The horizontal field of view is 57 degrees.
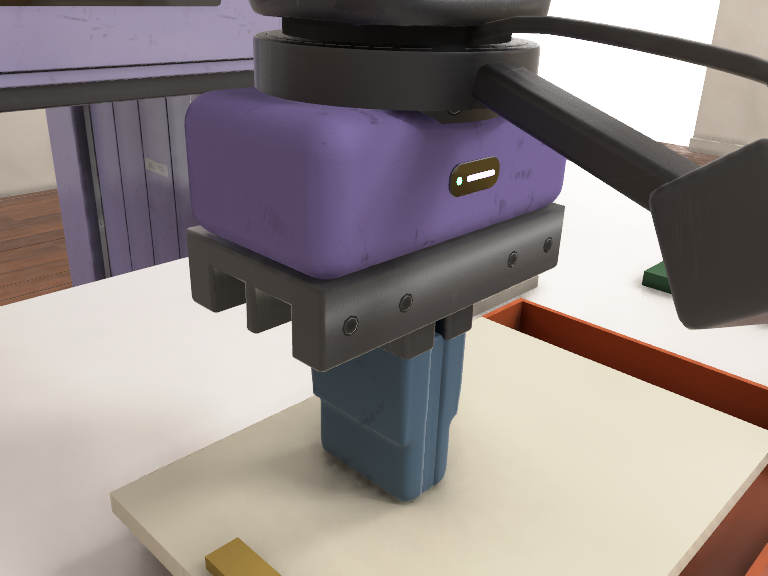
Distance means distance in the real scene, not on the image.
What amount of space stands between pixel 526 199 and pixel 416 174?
0.155ft

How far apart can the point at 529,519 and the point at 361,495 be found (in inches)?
1.94

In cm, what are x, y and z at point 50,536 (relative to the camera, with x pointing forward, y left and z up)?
(24.5, 11.5, -8.6)

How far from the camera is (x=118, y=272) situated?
131.7cm

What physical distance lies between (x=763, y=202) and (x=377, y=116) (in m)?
0.076

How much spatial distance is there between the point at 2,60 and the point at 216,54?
22.3 centimetres

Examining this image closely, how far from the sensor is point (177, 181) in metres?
1.078

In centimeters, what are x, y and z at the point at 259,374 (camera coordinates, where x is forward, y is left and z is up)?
(35.0, 6.1, -4.3)

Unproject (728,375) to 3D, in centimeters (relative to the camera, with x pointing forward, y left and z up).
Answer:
(31.0, -15.0, -3.8)

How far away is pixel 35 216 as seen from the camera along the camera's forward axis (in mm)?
2933

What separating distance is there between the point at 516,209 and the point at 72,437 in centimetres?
21.5

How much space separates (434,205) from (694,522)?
124mm

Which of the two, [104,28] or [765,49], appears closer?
[104,28]

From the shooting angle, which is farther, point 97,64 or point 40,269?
point 40,269

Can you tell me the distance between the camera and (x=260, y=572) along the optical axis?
17.8cm

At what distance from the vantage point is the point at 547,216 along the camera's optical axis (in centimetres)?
20.3

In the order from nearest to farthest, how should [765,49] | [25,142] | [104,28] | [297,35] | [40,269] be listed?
[297,35]
[104,28]
[40,269]
[25,142]
[765,49]

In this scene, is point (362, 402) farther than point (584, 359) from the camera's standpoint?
No

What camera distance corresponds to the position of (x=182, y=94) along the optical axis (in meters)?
0.781

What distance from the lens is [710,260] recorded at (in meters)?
0.106

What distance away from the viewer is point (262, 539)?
0.637 ft

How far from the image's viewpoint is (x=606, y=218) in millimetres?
608

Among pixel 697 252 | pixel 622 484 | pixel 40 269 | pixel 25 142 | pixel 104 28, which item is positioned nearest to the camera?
pixel 697 252
